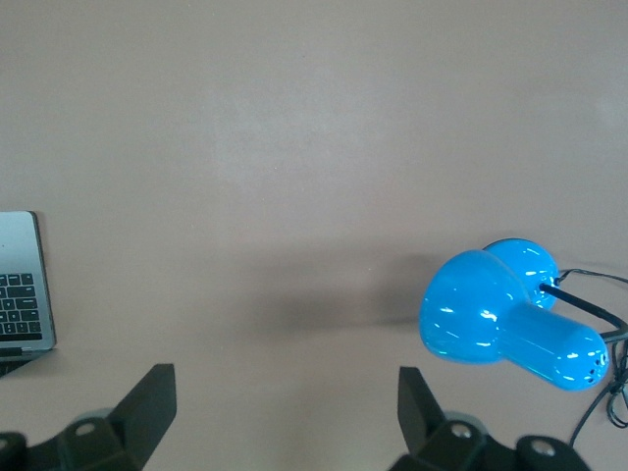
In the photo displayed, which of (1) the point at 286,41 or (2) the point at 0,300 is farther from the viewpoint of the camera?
(2) the point at 0,300

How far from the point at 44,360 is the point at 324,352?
435mm

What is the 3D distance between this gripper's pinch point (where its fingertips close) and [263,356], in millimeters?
448

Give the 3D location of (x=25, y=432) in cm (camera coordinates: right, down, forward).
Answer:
(-46.5, 31.2, 60.2)

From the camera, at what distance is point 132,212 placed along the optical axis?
554 millimetres

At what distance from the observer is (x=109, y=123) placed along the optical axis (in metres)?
0.535

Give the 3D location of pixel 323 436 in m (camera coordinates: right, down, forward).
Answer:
(0.011, 0.321, 0.609)

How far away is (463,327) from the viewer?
33.8 centimetres

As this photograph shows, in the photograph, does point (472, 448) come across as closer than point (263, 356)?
Yes

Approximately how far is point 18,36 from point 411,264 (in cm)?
63.7

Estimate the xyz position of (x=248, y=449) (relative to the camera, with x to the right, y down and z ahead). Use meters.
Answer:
(-0.110, 0.345, 0.611)

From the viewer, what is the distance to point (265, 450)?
2.007 feet

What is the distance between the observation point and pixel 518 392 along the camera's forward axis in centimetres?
60.1

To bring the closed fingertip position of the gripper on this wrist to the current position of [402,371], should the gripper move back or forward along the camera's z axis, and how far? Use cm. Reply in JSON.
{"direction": "back", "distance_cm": 2.3}

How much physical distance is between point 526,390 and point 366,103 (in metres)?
0.512

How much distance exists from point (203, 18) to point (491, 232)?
510mm

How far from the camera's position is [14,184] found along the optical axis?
54.6cm

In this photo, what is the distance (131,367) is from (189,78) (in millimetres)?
443

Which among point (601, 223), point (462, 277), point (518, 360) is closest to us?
point (518, 360)

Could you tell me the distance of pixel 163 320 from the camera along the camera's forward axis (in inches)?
22.74

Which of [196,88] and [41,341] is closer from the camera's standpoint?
[196,88]

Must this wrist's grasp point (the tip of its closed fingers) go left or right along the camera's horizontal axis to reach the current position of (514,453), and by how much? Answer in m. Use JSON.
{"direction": "right", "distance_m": 0.064}

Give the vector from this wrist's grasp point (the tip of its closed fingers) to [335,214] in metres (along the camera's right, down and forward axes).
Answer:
(0.038, -0.093, 0.393)

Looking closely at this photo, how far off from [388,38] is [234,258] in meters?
0.381

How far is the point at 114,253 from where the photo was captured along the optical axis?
56.2 cm

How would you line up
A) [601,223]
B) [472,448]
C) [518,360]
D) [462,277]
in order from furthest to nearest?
[601,223] > [462,277] > [518,360] > [472,448]

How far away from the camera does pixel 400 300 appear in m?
0.577
